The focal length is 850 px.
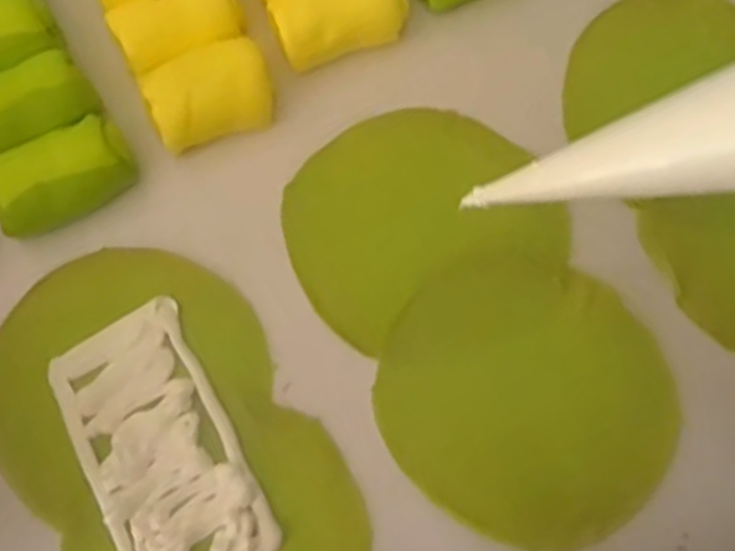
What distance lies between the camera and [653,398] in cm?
60.8

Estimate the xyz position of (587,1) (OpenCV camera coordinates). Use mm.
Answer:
(200, -249, 767)

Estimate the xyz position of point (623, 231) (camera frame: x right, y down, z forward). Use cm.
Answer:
(19.4, -3.4, 64.6)

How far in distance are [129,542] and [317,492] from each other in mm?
130

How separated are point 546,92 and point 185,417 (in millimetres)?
418

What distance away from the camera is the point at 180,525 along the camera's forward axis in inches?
23.02

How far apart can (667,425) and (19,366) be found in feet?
1.523

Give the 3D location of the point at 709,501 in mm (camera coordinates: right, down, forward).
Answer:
(231, 152, 583)

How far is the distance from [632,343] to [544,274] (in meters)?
0.080

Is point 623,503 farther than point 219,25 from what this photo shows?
No

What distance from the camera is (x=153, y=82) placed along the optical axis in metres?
0.653

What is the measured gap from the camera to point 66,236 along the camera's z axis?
0.689 m

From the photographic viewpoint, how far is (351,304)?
0.635m

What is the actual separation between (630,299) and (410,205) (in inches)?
7.00

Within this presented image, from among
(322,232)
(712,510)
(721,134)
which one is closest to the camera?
(721,134)

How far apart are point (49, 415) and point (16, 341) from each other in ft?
0.199

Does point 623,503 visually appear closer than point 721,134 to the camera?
No

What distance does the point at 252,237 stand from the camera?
0.655 meters

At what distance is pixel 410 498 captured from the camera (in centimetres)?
59.4

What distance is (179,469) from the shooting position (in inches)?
23.61

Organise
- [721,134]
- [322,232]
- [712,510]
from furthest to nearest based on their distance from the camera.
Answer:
[322,232] > [712,510] > [721,134]

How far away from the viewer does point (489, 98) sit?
0.746 metres

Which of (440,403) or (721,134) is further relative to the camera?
(440,403)
